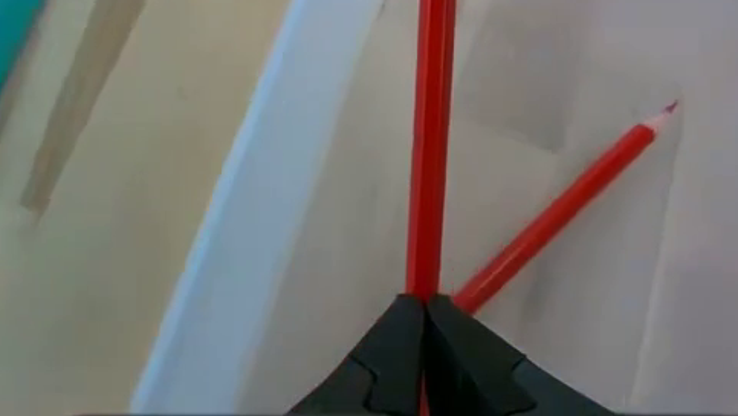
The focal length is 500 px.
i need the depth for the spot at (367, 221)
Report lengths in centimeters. ~15.1 centimeters
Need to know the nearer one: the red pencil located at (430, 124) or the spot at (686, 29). The red pencil located at (430, 124)
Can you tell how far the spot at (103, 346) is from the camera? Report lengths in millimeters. ~136 millimeters
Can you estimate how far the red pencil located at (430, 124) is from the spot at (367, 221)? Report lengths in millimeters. ~61 millimeters
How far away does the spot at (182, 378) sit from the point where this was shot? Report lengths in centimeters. ~13.5 centimeters
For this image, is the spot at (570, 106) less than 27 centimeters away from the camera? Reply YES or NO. YES
